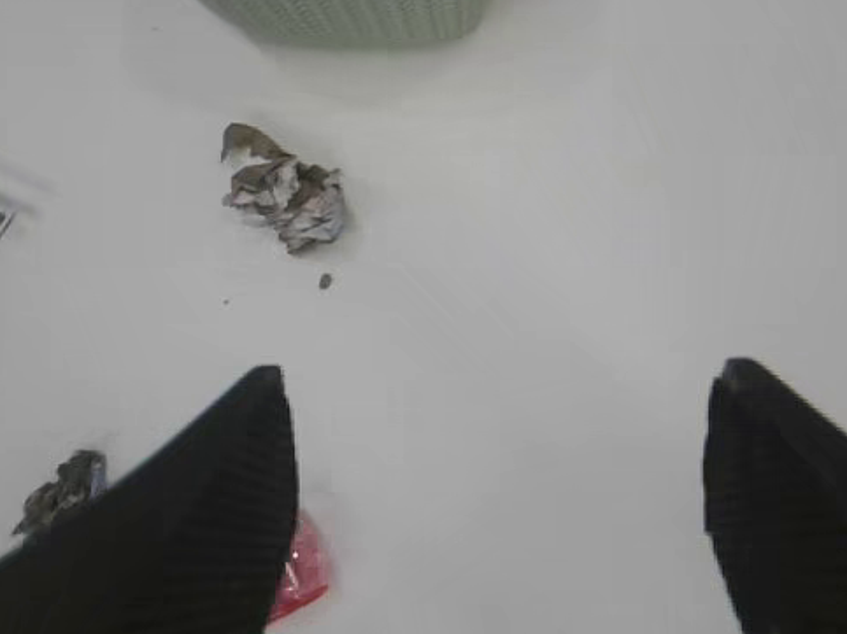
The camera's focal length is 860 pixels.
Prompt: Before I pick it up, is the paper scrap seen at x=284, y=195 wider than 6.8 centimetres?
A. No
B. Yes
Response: A

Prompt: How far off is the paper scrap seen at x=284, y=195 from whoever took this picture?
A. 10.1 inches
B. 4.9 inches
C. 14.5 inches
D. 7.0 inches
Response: C

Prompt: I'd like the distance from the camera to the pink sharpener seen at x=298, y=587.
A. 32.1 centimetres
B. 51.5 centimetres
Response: A

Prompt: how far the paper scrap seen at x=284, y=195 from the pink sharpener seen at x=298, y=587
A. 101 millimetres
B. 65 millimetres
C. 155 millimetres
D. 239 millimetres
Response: C

